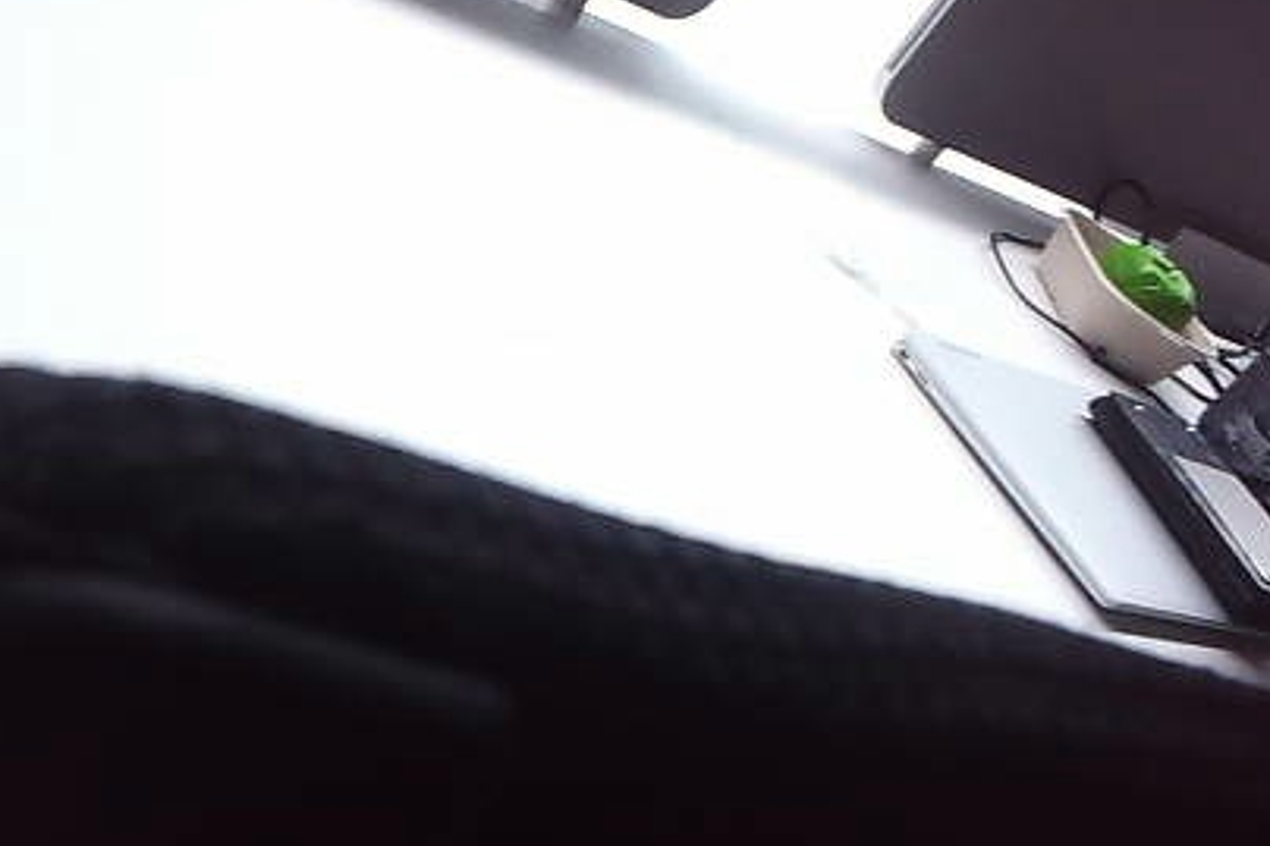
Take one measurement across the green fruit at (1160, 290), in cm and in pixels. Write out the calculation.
Physical size ~ 8.6 cm
Endpoints: (1116, 245), (1189, 319)
Size in pixels = sqrt((1189 - 1116)**2 + (319 - 245)**2) = 104 px
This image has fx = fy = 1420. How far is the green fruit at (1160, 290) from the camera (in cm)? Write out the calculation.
Depth = focal length * physical size / size in pixels = 1420 * 8.6 / 104 = 117.4 cm
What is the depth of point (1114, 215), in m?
1.431
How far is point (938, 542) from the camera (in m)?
0.706
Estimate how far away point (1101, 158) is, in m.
1.377
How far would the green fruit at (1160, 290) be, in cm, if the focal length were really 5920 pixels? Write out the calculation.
Depth = focal length * physical size / size in pixels = 5920 * 8.6 / 104 = 489.5 cm
